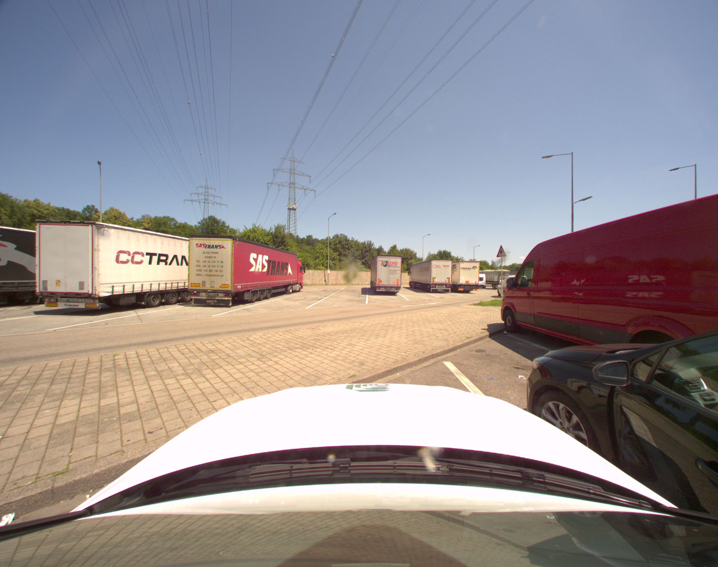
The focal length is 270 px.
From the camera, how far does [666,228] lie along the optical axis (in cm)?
360

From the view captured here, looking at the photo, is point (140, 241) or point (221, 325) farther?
point (140, 241)

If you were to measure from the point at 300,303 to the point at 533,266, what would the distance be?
1423cm

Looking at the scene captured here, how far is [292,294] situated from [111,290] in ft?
48.4

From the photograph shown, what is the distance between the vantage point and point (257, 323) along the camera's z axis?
989 cm

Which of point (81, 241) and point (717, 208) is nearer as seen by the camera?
point (717, 208)

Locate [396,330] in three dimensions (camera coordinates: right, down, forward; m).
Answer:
(0.94, 1.38, 7.67)

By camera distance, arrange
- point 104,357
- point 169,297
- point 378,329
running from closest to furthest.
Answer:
1. point 104,357
2. point 378,329
3. point 169,297

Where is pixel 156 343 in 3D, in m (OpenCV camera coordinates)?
(-5.14, 1.50, 6.64)

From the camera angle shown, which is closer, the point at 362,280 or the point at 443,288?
the point at 443,288

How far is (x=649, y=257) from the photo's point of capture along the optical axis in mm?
3786

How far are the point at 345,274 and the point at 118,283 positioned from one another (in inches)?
1591

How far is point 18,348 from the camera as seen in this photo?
635 cm

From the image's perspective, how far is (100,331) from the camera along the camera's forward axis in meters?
8.67

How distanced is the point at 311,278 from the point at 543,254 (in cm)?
4239

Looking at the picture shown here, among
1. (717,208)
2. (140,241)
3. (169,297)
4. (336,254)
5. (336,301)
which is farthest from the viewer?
(336,254)

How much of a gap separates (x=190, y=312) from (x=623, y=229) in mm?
15614

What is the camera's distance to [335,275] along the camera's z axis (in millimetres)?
50382

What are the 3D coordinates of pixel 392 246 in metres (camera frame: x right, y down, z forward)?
(7.54, -9.07, 70.09)

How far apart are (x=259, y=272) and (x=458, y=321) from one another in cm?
1430

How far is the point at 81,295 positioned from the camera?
37.4 ft

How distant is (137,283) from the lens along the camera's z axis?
44.3 feet

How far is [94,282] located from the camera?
11439 mm
